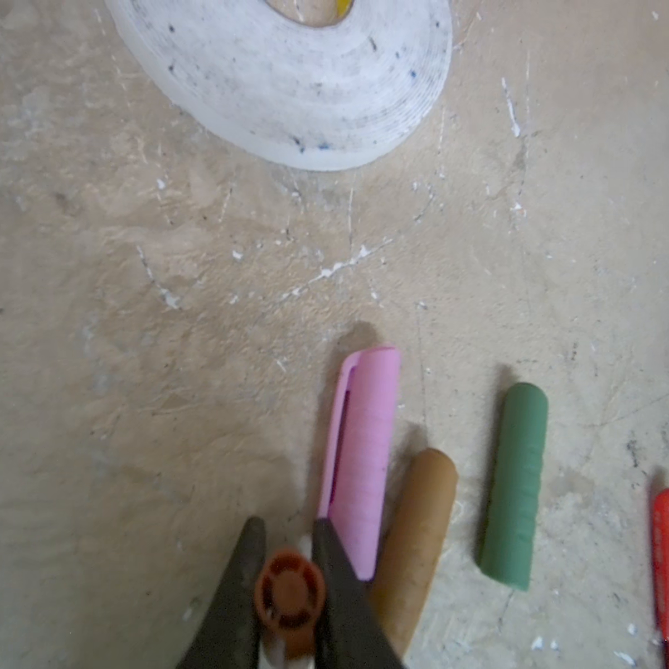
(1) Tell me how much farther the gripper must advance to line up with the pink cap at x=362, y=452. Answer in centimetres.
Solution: Depth-wise, along the approach, the pink cap at x=362, y=452 lies in front of the fingers by 1.4 centimeters.
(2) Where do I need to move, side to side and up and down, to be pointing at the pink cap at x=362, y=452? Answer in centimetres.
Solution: Aiming the tool tip at the pink cap at x=362, y=452 without moving forward requires 2.1 centimeters to the right and 1.6 centimeters up.
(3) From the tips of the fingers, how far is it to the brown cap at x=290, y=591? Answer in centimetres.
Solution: The gap between the jaw tips and the brown cap at x=290, y=591 is about 2.5 centimeters.
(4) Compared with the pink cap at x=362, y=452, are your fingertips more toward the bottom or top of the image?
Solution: The fingertips are closer to the bottom edge than the pink cap at x=362, y=452.
